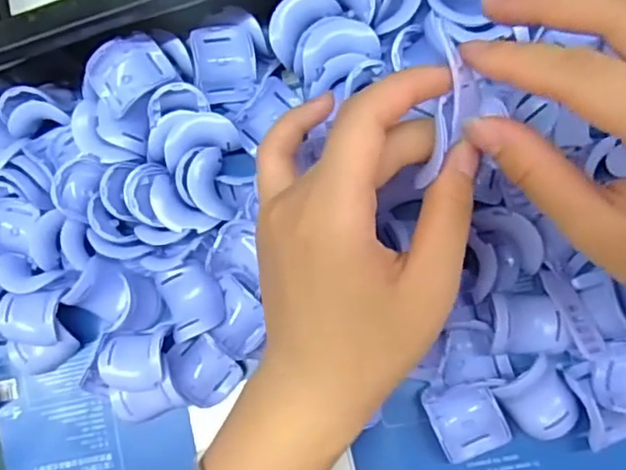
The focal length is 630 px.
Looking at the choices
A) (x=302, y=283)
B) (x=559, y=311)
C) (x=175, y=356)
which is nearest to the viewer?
(x=302, y=283)

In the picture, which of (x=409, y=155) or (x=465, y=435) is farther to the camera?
(x=465, y=435)

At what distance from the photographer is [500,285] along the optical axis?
307mm

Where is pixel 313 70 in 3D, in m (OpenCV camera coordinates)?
(0.000, -0.079, 0.304)

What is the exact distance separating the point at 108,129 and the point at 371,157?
157 mm

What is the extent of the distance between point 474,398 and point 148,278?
0.561ft

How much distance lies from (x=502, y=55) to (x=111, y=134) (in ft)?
0.610

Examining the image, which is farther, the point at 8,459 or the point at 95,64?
the point at 8,459

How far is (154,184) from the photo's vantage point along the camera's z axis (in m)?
0.303

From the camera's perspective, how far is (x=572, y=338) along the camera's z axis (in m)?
0.292

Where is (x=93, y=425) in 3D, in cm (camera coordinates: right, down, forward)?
(-11.8, 10.2, 32.8)

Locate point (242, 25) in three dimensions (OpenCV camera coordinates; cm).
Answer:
(-3.5, -10.4, 31.4)

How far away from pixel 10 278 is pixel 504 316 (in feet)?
0.799

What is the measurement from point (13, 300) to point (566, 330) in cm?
27.2

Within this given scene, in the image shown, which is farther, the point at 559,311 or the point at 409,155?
the point at 559,311

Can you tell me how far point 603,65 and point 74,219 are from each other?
9.44 inches

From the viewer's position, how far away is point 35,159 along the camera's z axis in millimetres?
316

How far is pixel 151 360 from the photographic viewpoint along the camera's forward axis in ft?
0.974

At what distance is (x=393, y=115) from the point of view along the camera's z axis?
0.214 meters

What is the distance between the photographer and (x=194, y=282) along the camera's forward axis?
1.034ft

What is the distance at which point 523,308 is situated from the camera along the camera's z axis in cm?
29.2

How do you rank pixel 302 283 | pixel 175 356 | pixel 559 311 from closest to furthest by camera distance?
1. pixel 302 283
2. pixel 559 311
3. pixel 175 356

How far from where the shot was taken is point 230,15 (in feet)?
1.035
